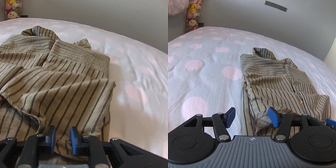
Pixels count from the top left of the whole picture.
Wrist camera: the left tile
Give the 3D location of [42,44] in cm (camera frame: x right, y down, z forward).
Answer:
(-11.5, -11.5, 35.3)

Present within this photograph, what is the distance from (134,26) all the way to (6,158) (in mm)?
1953

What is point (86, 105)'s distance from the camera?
0.495 feet

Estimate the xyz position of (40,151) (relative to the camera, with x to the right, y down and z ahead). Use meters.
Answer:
(-0.028, 0.044, 0.076)

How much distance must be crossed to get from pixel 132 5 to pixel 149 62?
1367 millimetres

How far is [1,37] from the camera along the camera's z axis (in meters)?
0.51

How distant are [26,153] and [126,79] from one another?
37.7 cm

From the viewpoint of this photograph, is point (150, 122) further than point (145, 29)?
No

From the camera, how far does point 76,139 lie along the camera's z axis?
3.72 inches

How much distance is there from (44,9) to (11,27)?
1272mm

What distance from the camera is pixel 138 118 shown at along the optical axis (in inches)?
10.25

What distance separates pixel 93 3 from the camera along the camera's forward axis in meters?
1.59

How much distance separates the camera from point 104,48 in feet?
1.95

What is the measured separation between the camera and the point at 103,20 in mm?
1685

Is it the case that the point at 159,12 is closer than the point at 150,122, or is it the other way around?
the point at 150,122

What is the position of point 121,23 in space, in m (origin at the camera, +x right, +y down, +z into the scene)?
(0.542, -0.841, 1.659)

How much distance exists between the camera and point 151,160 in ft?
0.18

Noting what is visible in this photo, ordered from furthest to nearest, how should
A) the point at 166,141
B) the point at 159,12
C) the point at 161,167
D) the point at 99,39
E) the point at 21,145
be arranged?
the point at 159,12
the point at 99,39
the point at 166,141
the point at 21,145
the point at 161,167

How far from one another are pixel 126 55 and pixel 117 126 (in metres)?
0.45

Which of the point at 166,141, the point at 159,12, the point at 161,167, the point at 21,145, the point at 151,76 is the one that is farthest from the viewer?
the point at 159,12

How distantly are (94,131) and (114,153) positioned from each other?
7.3 centimetres

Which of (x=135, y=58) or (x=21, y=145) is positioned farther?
(x=135, y=58)

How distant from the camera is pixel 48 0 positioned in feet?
5.34
